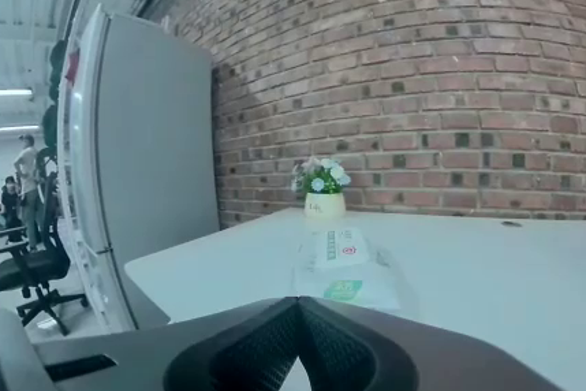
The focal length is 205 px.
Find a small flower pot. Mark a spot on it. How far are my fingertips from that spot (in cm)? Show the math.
Where the fingertips would meet: pixel (294, 290), depth ≈ 10.7 cm
Small flower pot: pixel (323, 202), depth ≈ 58.9 cm
Ahead = object depth − fingertip depth = 58.9 − 10.7 = 48.2 cm
Right of the fingertips ≈ 5.2 cm
Down from the fingertips ≈ -2.5 cm
Total distance = √(ahead² + right² + down²) = √(48.2² + 5.2² + (-2.5)²) = 48.5 cm
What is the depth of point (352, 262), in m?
0.218
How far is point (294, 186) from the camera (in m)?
0.628
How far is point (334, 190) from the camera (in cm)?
56.9
